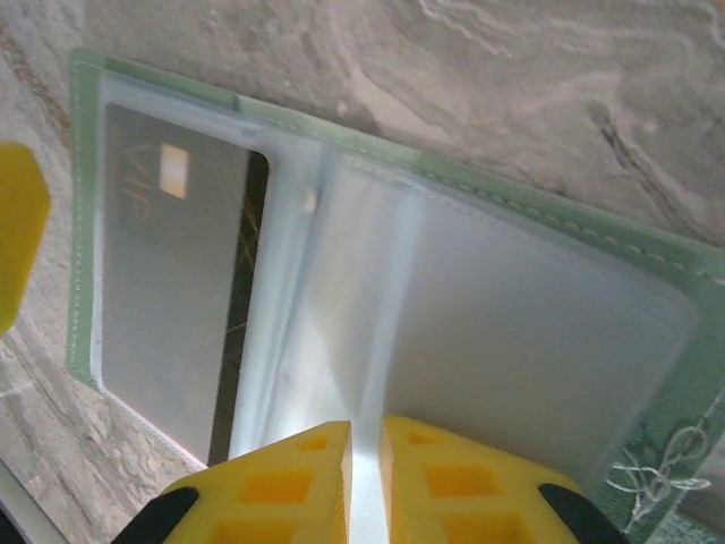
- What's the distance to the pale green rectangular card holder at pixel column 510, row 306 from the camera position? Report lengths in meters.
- 0.078 m.
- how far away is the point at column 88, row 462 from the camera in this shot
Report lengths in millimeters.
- 177 mm.
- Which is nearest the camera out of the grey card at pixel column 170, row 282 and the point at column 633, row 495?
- The point at column 633, row 495.
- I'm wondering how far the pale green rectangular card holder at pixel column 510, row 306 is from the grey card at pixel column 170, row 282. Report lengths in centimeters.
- 9.2 cm.
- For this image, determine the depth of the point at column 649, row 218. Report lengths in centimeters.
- 6.6 cm.
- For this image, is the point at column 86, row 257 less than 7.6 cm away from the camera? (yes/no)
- No.
